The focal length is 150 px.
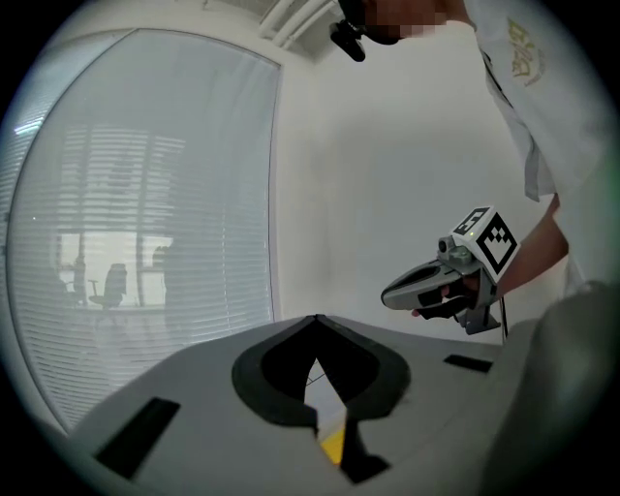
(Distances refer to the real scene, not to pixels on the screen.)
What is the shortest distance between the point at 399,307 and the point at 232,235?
477 millimetres

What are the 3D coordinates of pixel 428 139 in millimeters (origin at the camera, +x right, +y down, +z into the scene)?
(405, -369, 355)

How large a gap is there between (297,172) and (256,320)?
0.627 metres

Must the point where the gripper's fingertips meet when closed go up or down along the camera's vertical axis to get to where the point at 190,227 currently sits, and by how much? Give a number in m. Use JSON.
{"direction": "up", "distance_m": 0.111}

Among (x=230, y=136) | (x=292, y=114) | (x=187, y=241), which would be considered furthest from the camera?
(x=292, y=114)

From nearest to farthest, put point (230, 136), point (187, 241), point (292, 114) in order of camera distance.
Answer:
point (187, 241), point (230, 136), point (292, 114)

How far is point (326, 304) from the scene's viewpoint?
653 millimetres

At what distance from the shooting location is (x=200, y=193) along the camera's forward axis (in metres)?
0.378

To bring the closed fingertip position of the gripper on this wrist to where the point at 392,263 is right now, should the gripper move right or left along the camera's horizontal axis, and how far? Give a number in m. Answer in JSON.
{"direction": "right", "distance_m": 0.277}

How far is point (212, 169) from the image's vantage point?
402mm

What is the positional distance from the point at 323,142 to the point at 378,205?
542 mm

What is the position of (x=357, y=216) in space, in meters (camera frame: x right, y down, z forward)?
(0.194, -0.125, 0.586)

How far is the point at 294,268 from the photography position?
0.566 m

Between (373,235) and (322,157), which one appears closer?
(373,235)

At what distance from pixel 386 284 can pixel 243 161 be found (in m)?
0.694

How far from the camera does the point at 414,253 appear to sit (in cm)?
41.6

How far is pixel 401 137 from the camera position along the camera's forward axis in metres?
0.426

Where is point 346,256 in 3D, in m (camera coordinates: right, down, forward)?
(0.153, 0.043, 0.627)

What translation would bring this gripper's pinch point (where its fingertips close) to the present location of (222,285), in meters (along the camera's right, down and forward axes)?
(-0.286, 0.068, 0.298)

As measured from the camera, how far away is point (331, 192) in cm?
69.9

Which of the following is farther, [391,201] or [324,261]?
[324,261]

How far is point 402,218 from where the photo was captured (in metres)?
0.447

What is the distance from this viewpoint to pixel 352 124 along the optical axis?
0.595 m

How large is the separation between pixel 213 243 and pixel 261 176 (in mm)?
304

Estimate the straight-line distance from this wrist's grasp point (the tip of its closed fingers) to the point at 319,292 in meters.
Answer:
0.543

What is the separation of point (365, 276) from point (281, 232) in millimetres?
372

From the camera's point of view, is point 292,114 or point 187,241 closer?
point 187,241
